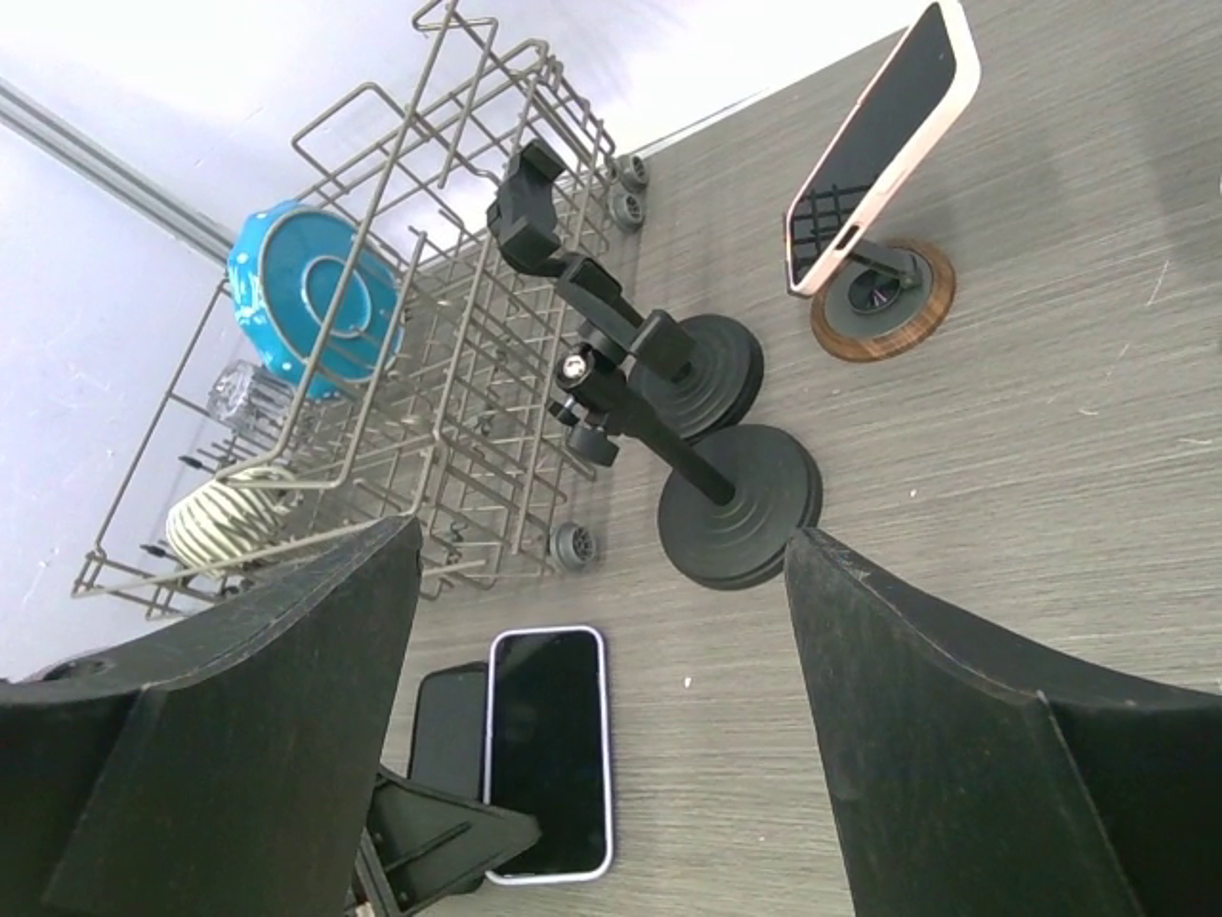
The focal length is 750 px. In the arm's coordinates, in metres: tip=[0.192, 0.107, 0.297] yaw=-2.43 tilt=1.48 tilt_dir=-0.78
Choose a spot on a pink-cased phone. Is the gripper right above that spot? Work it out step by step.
Pink-cased phone: at (965, 85)
Spot straight below the gripper: (979, 771)
Gap right in the image ≈ 0.095 m
Gap up in the image ≈ 0.244 m
Image right, in the arm's axes = (cos(yaw), sin(yaw)) = (cos(-2.43), sin(-2.43)) = (-0.757, -0.653)
Image up, in the arm's axes = (-sin(yaw), cos(yaw)) = (0.653, -0.757)
Move = gap right × image right + gap up × image up = 0.095 × (-0.757, -0.653) + 0.244 × (0.653, -0.757) = (0.087, -0.247) m
Goal = tip + move = (0.192, 0.107) + (0.087, -0.247) = (0.279, -0.140) m
Length of the move = √(0.087² + (-0.247)²) = 0.262 m
Lined up (within 0.02 m)? 0.262 ≥ 0.02, so no
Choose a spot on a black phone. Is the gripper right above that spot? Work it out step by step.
Black phone: at (548, 734)
Spot straight below the gripper: (979, 771)
Gap right in the image ≈ -0.252 m
Gap up in the image ≈ 0.045 m
Image right, in the arm's axes = (cos(yaw), sin(yaw)) = (cos(-2.43), sin(-2.43)) = (-0.757, -0.653)
Image up, in the arm's axes = (-sin(yaw), cos(yaw)) = (0.653, -0.757)
Move = gap right × image right + gap up × image up = -0.252 × (-0.757, -0.653) + 0.045 × (0.653, -0.757) = (0.220, 0.130) m
Goal = tip + move = (0.192, 0.107) + (0.220, 0.130) = (0.412, 0.237) m
Length of the move = √(0.220² + 0.130²) = 0.256 m
Lined up (within 0.02 m)? 0.256 ≥ 0.02, so no
